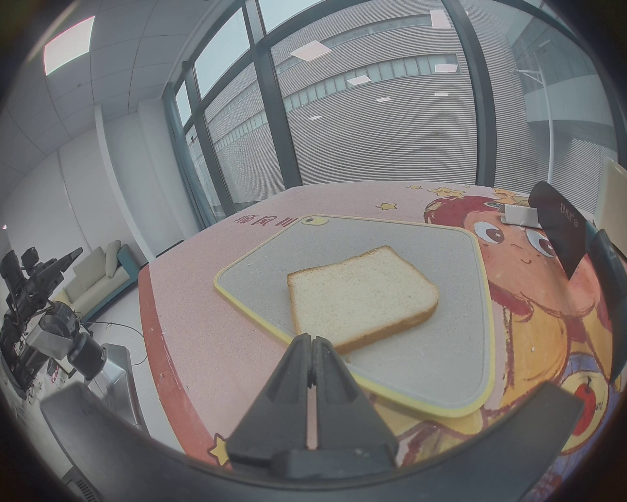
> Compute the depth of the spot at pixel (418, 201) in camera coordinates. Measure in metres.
0.28 m.
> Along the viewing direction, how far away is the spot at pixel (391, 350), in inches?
3 in.
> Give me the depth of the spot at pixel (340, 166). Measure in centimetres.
126 cm.
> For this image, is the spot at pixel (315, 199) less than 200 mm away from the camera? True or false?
False.
